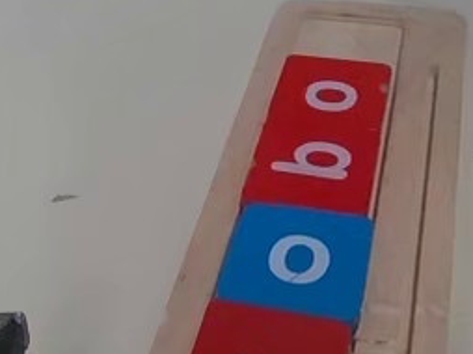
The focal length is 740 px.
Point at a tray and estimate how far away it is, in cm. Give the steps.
Location: (427, 220)
Edges: (192, 237), (451, 270)
Size in pixels = sqrt((451 - 192)^2 + (270 - 237)^2) = 261 px
True size ≈ 6.5 cm
Depth = focal length * true size / size in pixels = 740 * 6.5 / 261 = 18.4 cm
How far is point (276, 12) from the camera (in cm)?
26.1
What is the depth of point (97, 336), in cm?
17.8
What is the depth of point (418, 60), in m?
0.231
